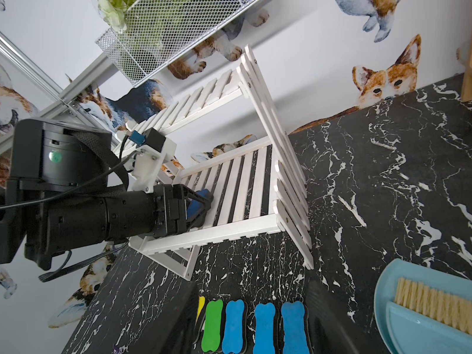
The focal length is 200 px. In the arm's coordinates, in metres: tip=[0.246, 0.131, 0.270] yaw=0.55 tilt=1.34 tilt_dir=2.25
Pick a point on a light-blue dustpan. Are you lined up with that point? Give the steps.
Light-blue dustpan: at (412, 333)
Where the gripper would land if lowered vertically: below the image
Error right in the image ≈ 0.076 m
Error up in the image ≈ 0.026 m
Image right, in the arm's axes = (cos(yaw), sin(yaw)) = (cos(0.55), sin(0.55)) = (0.853, 0.523)
Image up, in the arm's axes = (-sin(yaw), cos(yaw)) = (-0.523, 0.853)
Move = error right × image right + error up × image up = 0.076 × (0.853, 0.523) + 0.026 × (-0.523, 0.853) = (0.051, 0.062) m
Goal = tip + move = (0.246, 0.131) + (0.051, 0.062) = (0.297, 0.193) m
Distance to move = √(0.051² + 0.062²) = 0.080 m
Lined up (within 0.02 m)? 0.080 ≥ 0.02, so no
